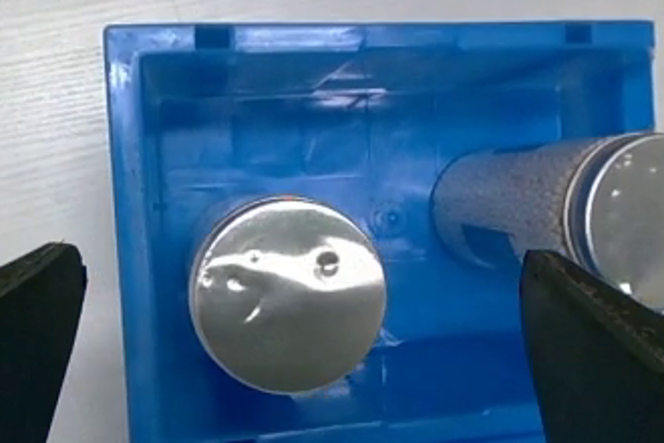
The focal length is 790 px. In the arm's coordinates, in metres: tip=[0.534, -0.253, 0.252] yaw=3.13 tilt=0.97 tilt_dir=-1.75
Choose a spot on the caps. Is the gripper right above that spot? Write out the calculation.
Caps: at (288, 292)
Spot straight below the gripper: (244, 253)
Offset right in the picture: about 0.012 m
Offset up in the picture: about -0.012 m
Picture right, in the arm's axes = (cos(yaw), sin(yaw)) = (cos(3.13), sin(3.13)) = (-1.000, 0.012)
Picture up, in the arm's axes = (-sin(yaw), cos(yaw)) = (-0.012, -1.000)
Move = offset right * picture right + offset up * picture up = 0.012 * (-1.000, 0.012) + (-0.012) * (-0.012, -1.000) = (-0.012, 0.012) m
Target = tip + move = (0.534, -0.253) + (-0.012, 0.012) = (0.522, -0.241) m
Length of the move = sqrt((-0.012)^2 + 0.012^2) = 0.017 m
Lined up (within 0.02 m)? 0.017 < 0.02, so yes
